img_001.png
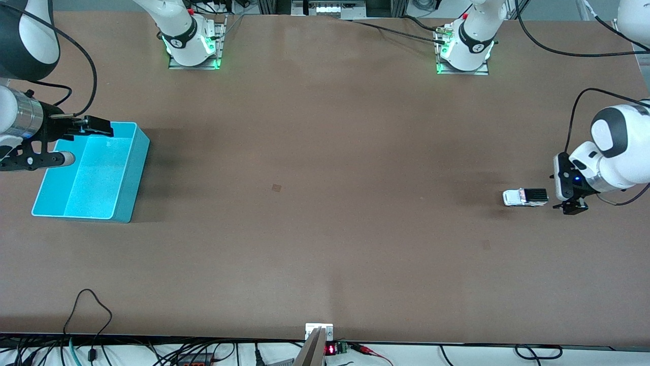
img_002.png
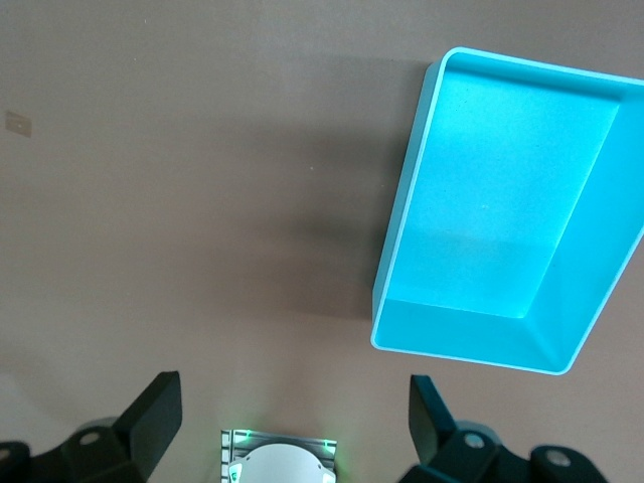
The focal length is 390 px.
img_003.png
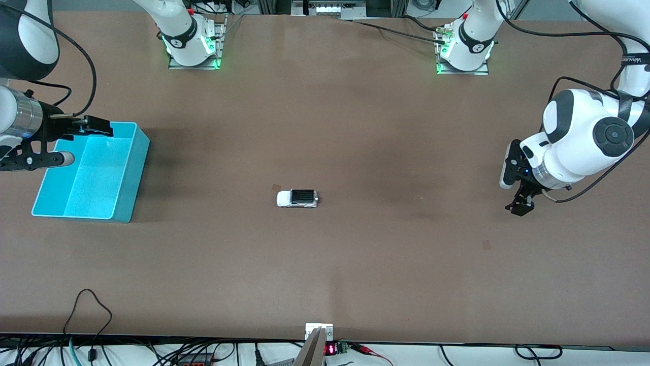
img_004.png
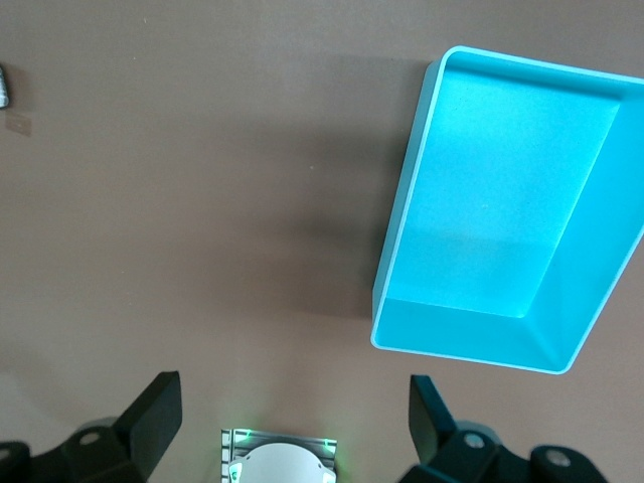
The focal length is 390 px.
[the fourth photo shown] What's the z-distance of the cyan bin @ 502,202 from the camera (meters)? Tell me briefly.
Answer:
Approximately 0.477 m.
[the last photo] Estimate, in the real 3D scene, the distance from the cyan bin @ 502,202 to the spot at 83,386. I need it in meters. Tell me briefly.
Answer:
About 0.691 m, straight-line.
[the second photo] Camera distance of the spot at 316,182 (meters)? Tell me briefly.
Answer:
The depth is 0.476 m.
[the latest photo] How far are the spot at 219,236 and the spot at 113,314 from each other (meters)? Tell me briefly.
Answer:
Looks like 0.214 m.
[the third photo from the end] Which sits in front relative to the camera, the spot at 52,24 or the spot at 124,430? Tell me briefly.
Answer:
The spot at 124,430, it seems.
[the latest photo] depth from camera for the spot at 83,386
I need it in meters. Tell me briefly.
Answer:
I'd estimate 0.627 m.
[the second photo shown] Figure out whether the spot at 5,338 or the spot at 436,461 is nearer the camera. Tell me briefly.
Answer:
The spot at 436,461 is nearer the lens.
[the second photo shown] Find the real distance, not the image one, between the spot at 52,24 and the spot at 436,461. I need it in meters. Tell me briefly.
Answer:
Approximately 0.537 m.
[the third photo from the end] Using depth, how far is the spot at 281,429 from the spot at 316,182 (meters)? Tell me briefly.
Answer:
0.428 m or so.
